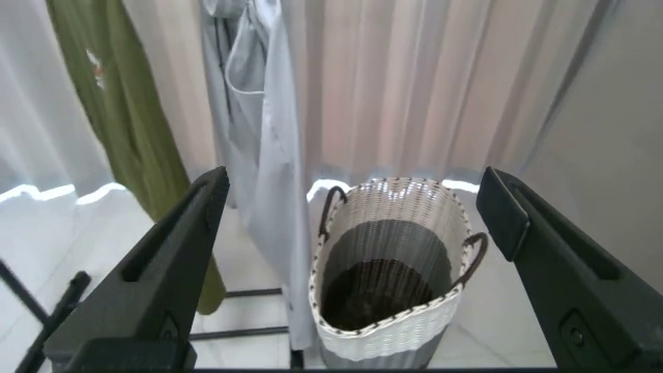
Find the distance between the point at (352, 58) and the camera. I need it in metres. 1.3 meters
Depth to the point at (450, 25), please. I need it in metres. 1.2 meters
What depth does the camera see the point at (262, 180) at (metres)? 0.6 meters
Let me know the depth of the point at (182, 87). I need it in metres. 1.3 meters
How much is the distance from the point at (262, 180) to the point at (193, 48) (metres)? 0.9 meters
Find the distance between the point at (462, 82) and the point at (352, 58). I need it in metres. 0.5 meters
